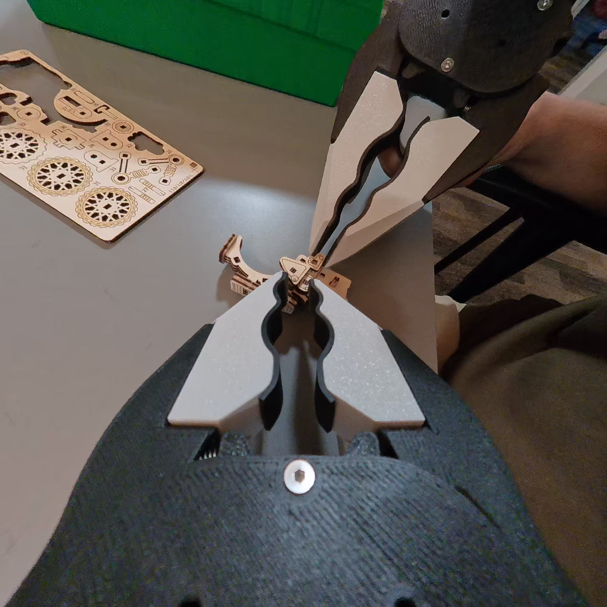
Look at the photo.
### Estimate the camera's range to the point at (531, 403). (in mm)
About 188mm.

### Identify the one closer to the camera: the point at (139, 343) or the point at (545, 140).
The point at (139, 343).

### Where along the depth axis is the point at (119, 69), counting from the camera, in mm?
About 218mm.

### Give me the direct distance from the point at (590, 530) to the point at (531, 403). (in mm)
About 72mm.

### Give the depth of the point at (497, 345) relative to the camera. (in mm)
About 220mm.

